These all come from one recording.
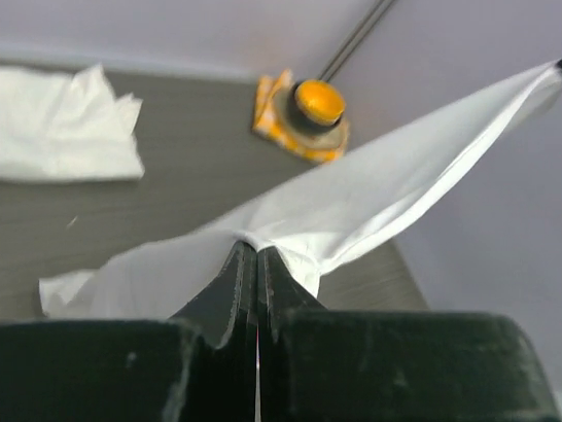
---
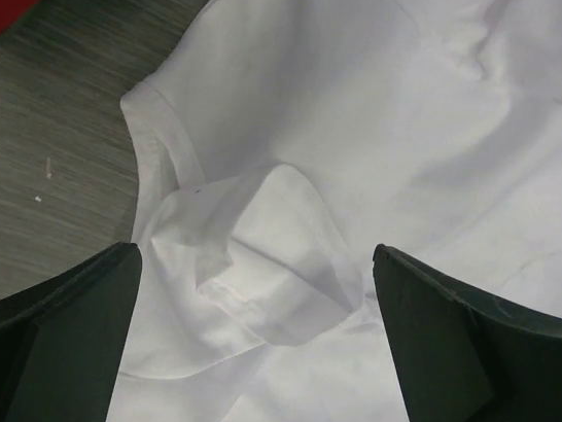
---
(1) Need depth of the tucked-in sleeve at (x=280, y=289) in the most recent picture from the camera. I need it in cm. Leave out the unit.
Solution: 25.5
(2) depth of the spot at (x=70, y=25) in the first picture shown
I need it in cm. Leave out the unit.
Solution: 69.4
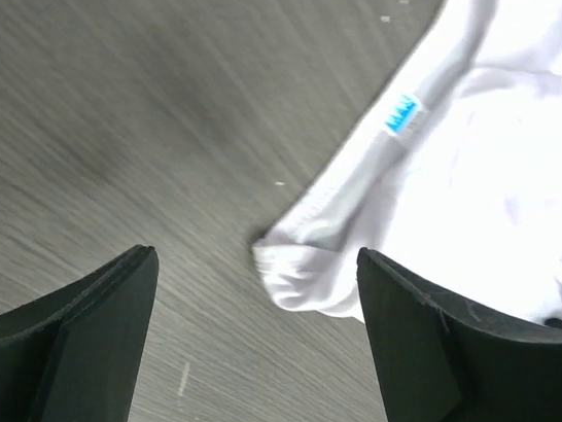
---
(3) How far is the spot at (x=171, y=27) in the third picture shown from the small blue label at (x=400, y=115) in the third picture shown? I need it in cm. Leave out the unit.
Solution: 13.6
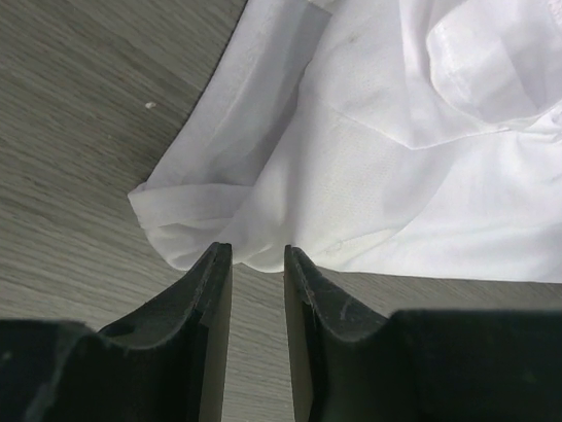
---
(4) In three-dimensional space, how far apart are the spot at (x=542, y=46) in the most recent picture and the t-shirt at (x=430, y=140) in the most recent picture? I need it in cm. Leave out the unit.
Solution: 7.9
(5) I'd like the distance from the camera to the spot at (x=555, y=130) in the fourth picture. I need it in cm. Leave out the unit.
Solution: 24.4
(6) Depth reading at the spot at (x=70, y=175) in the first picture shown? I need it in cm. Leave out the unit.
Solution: 59.4
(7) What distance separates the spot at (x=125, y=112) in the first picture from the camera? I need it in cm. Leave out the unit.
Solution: 69.9
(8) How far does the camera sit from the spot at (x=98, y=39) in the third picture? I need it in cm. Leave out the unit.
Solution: 15.1
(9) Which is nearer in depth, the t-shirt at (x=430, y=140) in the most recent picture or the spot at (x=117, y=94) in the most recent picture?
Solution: spot at (x=117, y=94) in the most recent picture
